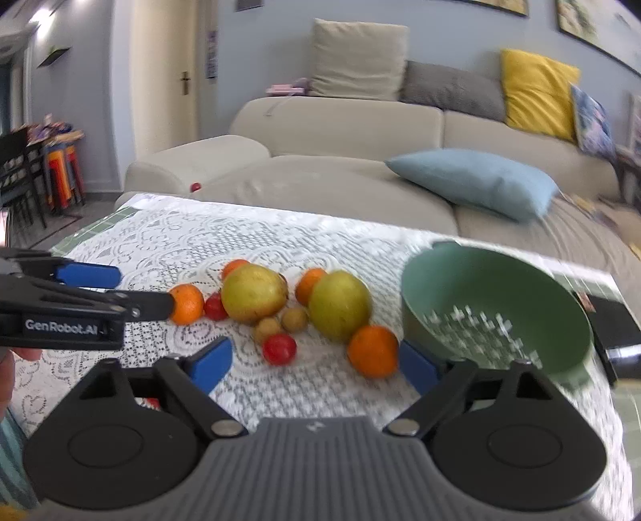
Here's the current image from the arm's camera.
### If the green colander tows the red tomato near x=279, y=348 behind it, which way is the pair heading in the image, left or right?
right

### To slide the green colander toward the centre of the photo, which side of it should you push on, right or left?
right

